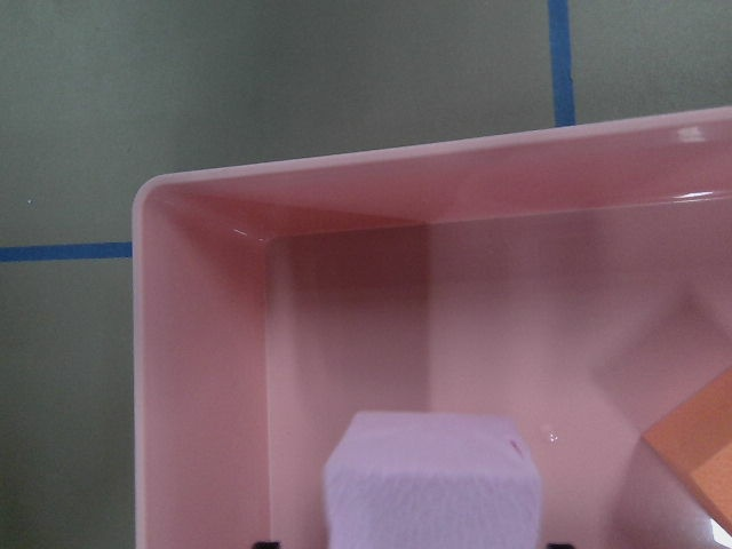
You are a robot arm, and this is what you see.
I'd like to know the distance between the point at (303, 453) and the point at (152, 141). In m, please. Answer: 0.215 m
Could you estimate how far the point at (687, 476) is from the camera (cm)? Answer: 19.6 cm
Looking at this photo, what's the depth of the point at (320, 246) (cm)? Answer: 29.7 cm
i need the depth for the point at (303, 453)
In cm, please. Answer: 29.2 cm
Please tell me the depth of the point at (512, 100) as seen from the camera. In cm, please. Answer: 28.1 cm
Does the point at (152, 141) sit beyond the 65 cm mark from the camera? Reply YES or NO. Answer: NO
